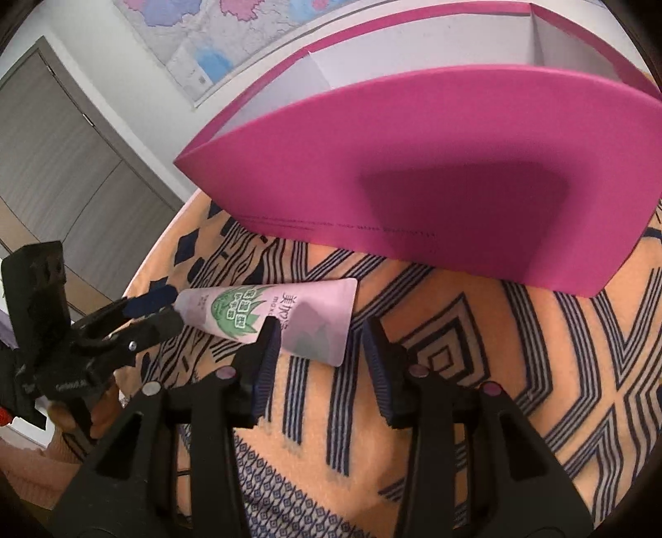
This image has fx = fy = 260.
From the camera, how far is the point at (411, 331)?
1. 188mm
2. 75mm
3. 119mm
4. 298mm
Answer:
3
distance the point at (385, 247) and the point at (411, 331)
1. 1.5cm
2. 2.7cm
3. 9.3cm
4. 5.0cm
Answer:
4
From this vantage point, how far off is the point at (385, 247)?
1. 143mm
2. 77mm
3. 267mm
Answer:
1
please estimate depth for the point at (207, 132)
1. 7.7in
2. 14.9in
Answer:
1
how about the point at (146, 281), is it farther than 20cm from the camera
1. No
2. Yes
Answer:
2
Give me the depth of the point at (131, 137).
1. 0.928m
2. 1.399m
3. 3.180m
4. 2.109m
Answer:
1
